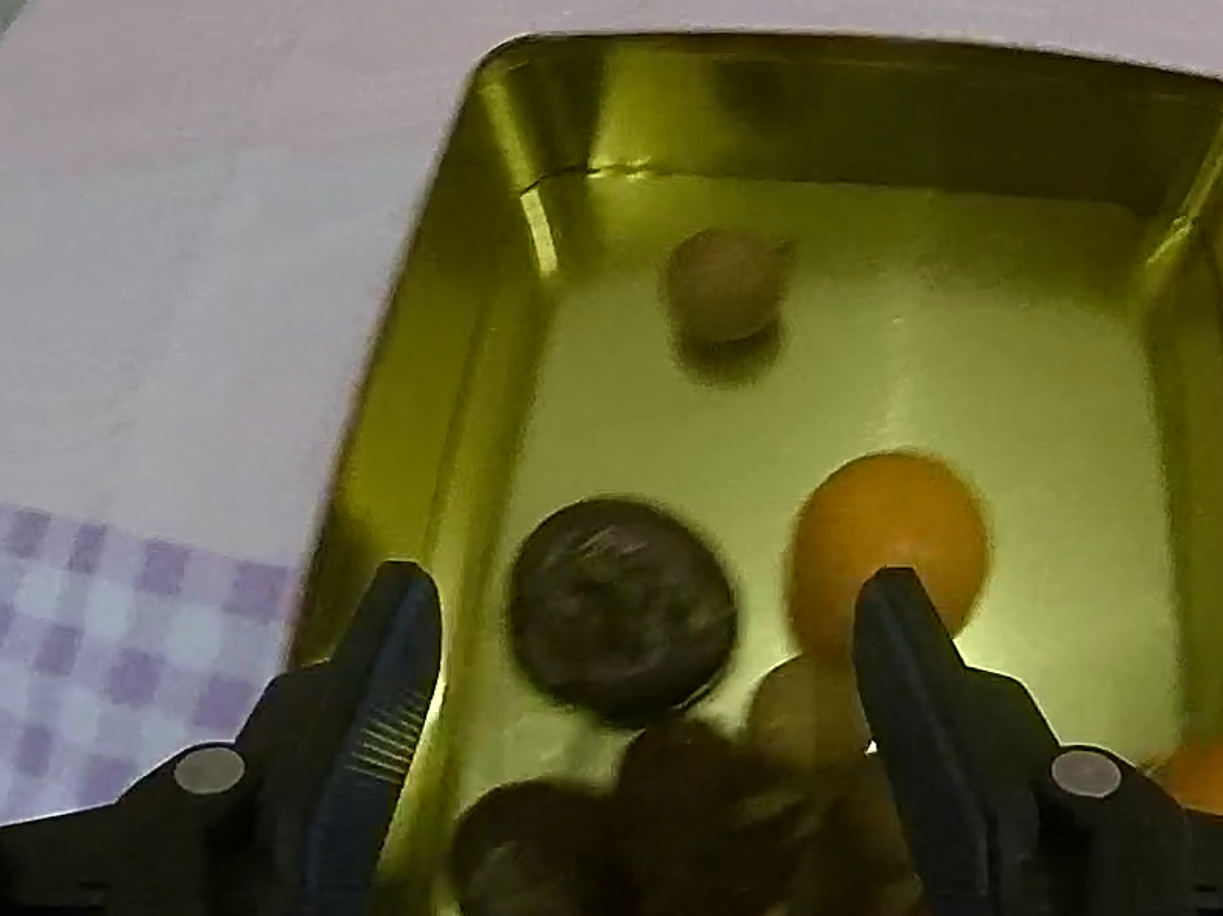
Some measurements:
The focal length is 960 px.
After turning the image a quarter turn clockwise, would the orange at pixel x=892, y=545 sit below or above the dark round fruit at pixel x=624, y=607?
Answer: below
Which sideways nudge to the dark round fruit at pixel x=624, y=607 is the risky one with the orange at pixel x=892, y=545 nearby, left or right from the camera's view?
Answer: right
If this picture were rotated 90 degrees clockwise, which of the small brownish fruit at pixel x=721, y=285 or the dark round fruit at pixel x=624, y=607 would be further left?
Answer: the dark round fruit
